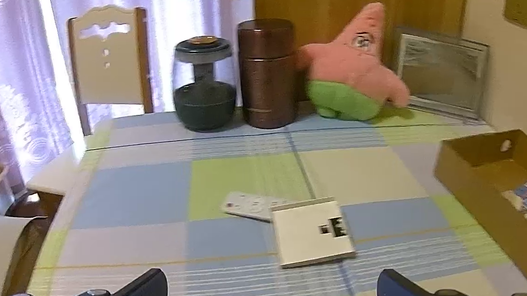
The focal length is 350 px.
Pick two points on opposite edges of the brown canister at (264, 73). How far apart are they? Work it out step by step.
True span ≈ 10.1 cm
Edge pixels: (240, 74), (295, 72)
Span in the image = √((295 − 240)² + (74 − 72)²) = 55 px
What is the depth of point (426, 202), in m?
0.48
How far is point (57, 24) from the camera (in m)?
1.20
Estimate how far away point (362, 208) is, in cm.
47.0
